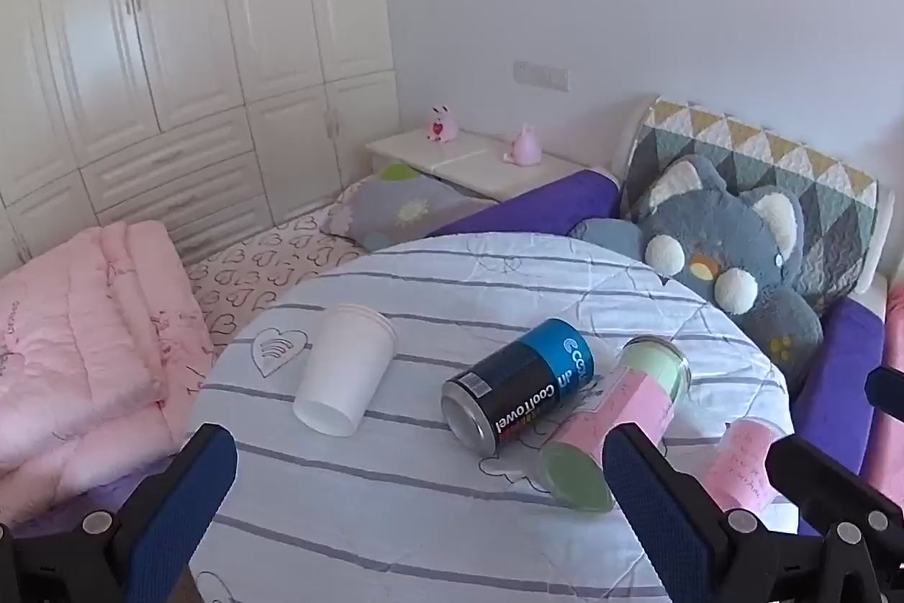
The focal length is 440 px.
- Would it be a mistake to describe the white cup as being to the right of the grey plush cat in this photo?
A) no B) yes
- B
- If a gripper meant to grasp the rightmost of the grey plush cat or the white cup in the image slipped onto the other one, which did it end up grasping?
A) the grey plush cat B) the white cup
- B
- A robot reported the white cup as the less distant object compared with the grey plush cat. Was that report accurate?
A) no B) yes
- B
